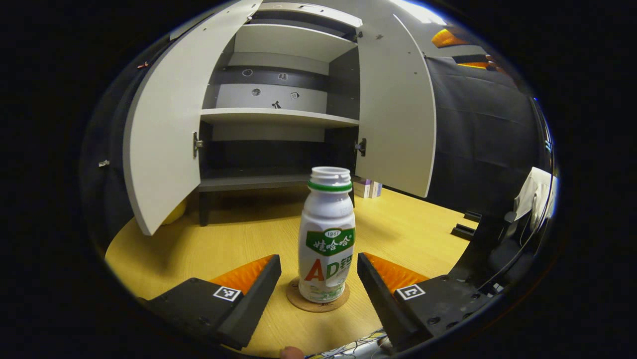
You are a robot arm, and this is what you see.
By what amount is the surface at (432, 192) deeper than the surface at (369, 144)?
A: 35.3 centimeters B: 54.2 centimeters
A
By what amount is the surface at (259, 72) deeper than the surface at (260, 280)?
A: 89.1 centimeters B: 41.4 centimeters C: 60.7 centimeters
B
